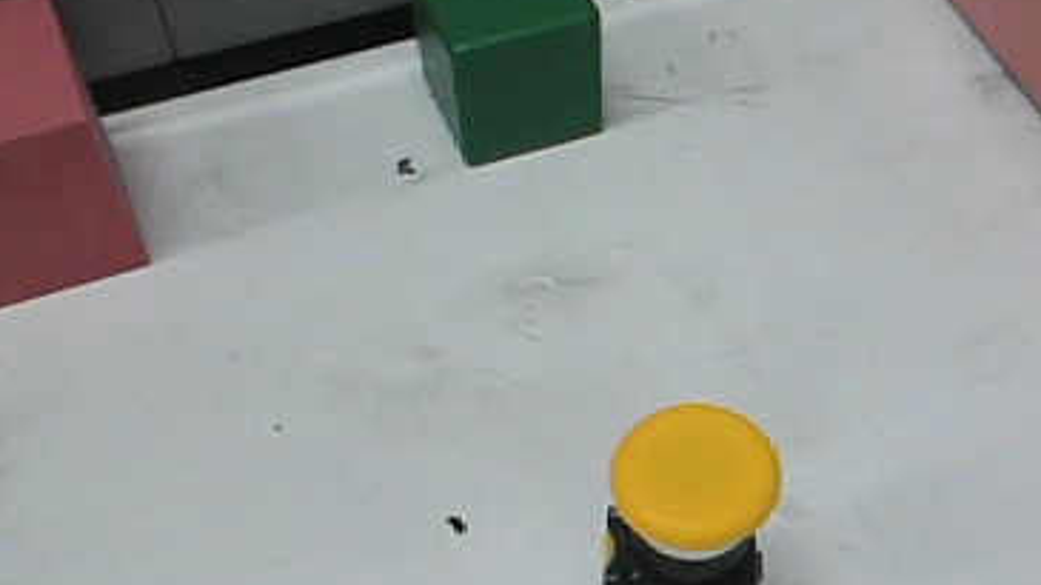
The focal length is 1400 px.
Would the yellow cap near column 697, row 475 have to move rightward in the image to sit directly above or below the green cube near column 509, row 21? no
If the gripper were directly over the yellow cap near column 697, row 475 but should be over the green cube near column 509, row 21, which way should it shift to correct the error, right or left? left
